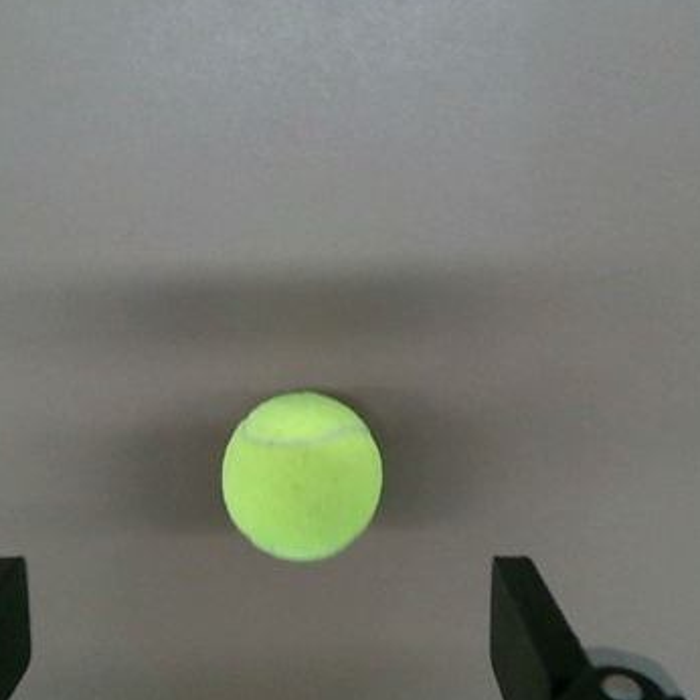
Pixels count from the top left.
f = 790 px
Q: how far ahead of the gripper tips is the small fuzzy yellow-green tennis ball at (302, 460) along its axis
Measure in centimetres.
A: 8.0 centimetres
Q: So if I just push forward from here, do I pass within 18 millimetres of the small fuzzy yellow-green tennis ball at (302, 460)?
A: yes
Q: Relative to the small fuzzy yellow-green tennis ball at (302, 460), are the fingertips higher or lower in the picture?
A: lower
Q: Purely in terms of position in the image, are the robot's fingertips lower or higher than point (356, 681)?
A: higher
